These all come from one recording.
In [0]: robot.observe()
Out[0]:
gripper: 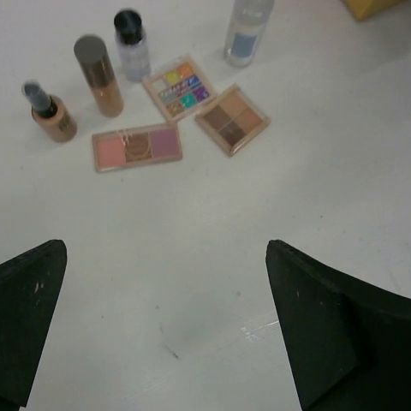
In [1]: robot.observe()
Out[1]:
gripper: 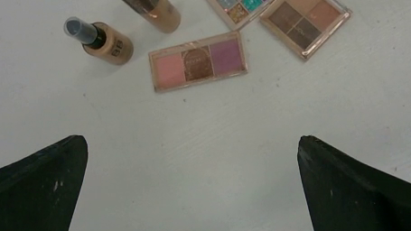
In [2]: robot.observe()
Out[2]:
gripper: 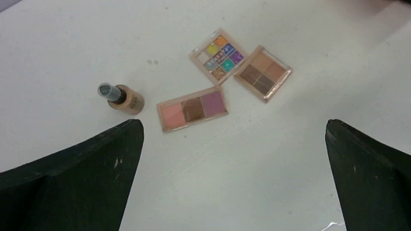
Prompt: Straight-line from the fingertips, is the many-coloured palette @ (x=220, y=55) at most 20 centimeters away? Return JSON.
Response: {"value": false}

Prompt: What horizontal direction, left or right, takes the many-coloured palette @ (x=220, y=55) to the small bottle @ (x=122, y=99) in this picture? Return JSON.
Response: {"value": "left"}

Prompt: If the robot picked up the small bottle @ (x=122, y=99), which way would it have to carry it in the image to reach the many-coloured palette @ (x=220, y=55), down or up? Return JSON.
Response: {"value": "up"}

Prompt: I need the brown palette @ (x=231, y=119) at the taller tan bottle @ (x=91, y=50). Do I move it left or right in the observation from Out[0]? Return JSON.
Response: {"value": "left"}

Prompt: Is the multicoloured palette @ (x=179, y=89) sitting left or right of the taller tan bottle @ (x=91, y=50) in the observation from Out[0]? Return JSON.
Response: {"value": "right"}

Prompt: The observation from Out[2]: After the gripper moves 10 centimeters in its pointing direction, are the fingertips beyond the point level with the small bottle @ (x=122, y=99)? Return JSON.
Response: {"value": false}

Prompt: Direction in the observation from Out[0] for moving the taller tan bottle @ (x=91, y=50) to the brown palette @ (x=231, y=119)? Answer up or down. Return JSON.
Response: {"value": "down"}

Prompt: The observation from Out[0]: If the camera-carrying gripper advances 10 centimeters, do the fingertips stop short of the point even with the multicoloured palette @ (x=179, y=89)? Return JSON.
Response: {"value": true}

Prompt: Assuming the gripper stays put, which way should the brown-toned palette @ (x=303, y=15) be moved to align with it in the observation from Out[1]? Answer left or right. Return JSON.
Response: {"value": "left"}

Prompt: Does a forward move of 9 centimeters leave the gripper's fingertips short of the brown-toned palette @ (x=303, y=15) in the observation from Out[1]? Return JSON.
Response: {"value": true}

